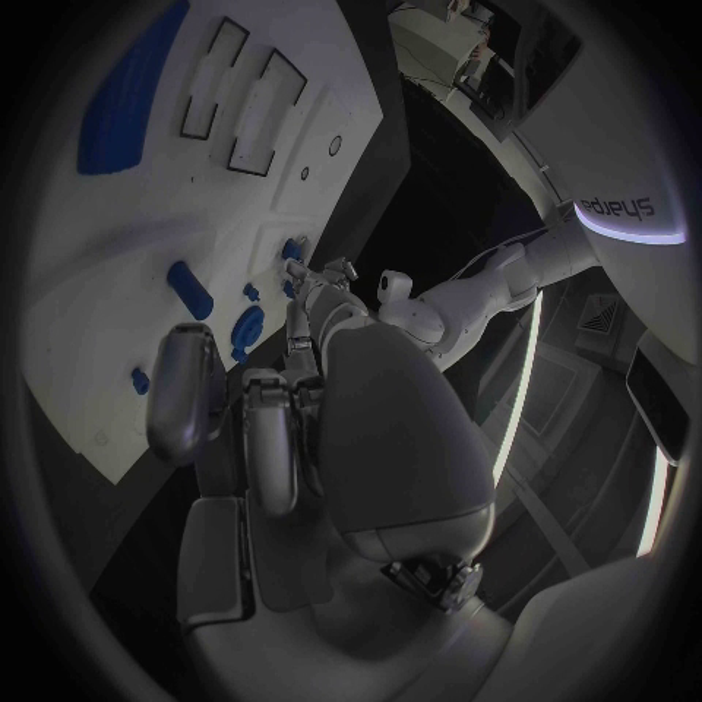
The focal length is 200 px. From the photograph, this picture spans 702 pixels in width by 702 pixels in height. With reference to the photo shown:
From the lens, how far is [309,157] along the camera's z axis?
0.541 feet

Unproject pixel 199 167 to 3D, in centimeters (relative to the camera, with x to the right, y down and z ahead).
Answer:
(-9.5, -9.5, 8.6)

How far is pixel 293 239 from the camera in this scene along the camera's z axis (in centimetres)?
24.6

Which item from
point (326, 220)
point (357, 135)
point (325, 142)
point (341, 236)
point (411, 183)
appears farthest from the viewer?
point (411, 183)

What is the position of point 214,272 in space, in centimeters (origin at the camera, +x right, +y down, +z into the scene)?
(-12.4, -5.9, 15.8)

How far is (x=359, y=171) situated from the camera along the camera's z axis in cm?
29.4

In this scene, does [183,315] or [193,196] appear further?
[183,315]

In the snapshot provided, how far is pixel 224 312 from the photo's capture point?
0.675 feet

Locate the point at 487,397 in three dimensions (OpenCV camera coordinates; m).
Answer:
(1.908, 0.510, 2.208)

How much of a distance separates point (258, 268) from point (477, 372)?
1721 mm

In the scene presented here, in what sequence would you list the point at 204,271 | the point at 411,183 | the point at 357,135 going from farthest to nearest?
the point at 411,183
the point at 357,135
the point at 204,271

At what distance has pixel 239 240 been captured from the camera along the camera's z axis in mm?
165

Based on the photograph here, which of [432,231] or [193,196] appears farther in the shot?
[432,231]

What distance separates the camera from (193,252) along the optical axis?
0.367 feet

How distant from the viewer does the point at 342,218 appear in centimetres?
37.6

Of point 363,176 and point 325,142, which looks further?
point 363,176

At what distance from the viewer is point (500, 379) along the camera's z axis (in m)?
2.175

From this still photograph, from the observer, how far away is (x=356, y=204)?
0.382 metres

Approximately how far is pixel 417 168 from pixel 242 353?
1353 millimetres

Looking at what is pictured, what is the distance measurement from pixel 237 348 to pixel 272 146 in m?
0.221

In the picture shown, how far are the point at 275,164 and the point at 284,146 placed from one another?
0.015 meters

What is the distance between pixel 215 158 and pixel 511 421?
2364 millimetres

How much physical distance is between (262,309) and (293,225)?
118mm
